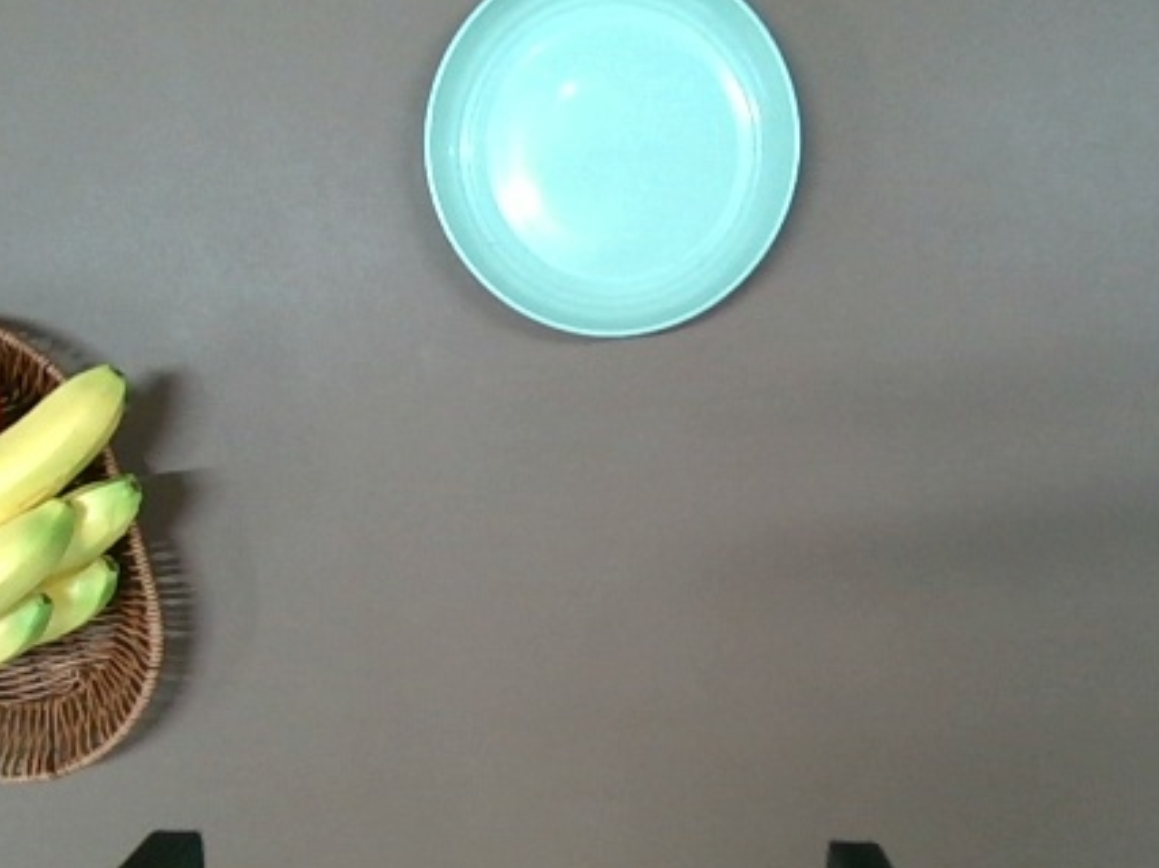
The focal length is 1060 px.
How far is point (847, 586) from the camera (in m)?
0.624
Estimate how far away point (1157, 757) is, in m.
0.640
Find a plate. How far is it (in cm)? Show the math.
Pixel: (613, 104)
Edges: (425, 141), (798, 141)
Size in pixels = 798 - 425 = 373 px
Physical size: about 19.8 cm
Depth = focal length * physical size / size in pixels = 1060 * 19.8 / 373 = 56.3 cm
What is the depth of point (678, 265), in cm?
58.3
